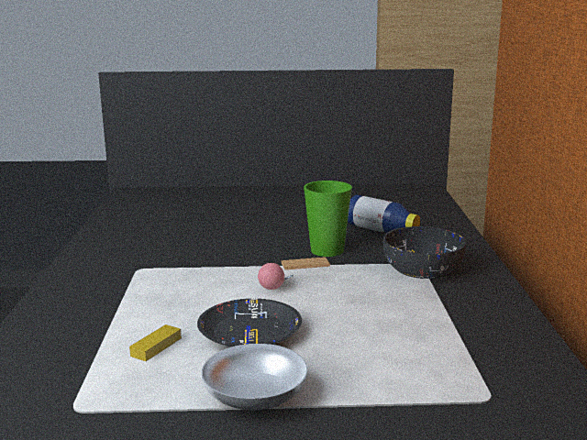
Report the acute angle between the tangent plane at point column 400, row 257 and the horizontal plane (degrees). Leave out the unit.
84
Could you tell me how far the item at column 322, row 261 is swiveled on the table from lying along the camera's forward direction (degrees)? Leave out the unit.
79
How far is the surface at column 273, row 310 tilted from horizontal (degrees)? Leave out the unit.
36
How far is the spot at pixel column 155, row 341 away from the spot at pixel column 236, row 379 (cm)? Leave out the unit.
12.8
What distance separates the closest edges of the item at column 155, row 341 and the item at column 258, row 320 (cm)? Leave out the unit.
2.1
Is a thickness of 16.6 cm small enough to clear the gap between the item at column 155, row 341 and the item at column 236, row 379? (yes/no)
no
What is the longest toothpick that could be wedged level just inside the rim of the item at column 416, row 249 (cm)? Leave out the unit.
12.1
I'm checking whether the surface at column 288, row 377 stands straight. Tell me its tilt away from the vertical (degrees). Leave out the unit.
58
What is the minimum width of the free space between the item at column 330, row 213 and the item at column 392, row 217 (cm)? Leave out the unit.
8.2
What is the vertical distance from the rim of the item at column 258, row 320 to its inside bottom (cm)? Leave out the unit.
1.3
